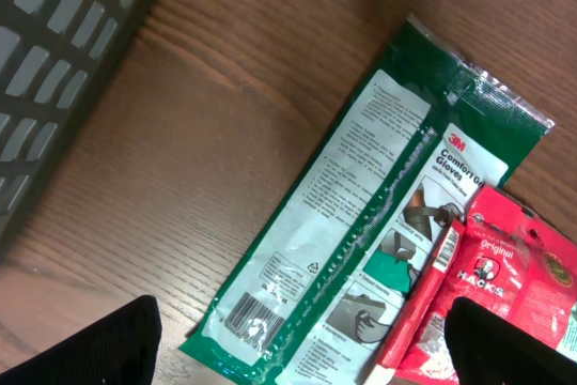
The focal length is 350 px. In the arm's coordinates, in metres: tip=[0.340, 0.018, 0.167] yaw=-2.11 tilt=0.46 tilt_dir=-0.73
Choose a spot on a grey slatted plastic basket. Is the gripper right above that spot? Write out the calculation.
Grey slatted plastic basket: at (40, 47)
Spot straight below the gripper: (277, 236)
Error right in the picture ≈ -0.115 m
Error up in the picture ≈ 0.099 m
Picture right, in the arm's axes = (cos(yaw), sin(yaw)) = (cos(-2.11), sin(-2.11)) = (-0.513, -0.858)
Picture up, in the arm's axes = (-sin(yaw), cos(yaw)) = (0.858, -0.513)
Move = error right × picture right + error up × picture up = -0.115 × (-0.513, -0.858) + 0.099 × (0.858, -0.513) = (0.144, 0.048) m
New position = tip + move = (0.340, 0.018) + (0.144, 0.048) = (0.484, 0.066) m
Distance to move = √(0.144² + 0.048²) = 0.152 m
Lined up (within 0.02 m)? 0.152 ≥ 0.02, so no
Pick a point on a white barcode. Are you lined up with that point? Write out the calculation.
White barcode: at (253, 322)
Spot straight below the gripper: (277, 236)
Error right in the picture ≈ -0.017 m
Error up in the picture ≈ -0.065 m
Picture right, in the arm's axes = (cos(yaw), sin(yaw)) = (cos(-2.11), sin(-2.11)) = (-0.513, -0.858)
Picture up, in the arm's axes = (-sin(yaw), cos(yaw)) = (0.858, -0.513)
Move = error right × picture right + error up × picture up = -0.017 × (-0.513, -0.858) + (-0.065) × (0.858, -0.513) = (-0.047, 0.048) m
New position = tip + move = (0.340, 0.018) + (-0.047, 0.048) = (0.293, 0.066) m
Distance to move = √((-0.047)² + 0.048²) = 0.067 m
Lined up (within 0.02 m)? 0.067 ≥ 0.02, so no
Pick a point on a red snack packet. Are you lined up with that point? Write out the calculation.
Red snack packet: at (517, 267)
Spot straight below the gripper: (277, 236)
Error right in the picture ≈ 0.171 m
Error up in the picture ≈ -0.020 m
Picture right, in the arm's axes = (cos(yaw), sin(yaw)) = (cos(-2.11), sin(-2.11)) = (-0.513, -0.858)
Picture up, in the arm's axes = (-sin(yaw), cos(yaw)) = (0.858, -0.513)
Move = error right × picture right + error up × picture up = 0.171 × (-0.513, -0.858) + (-0.020) × (0.858, -0.513) = (-0.105, -0.136) m
New position = tip + move = (0.340, 0.018) + (-0.105, -0.136) = (0.235, -0.118) m
Distance to move = √((-0.105)² + (-0.136)²) = 0.172 m
Lined up (within 0.02 m)? 0.172 ≥ 0.02, so no
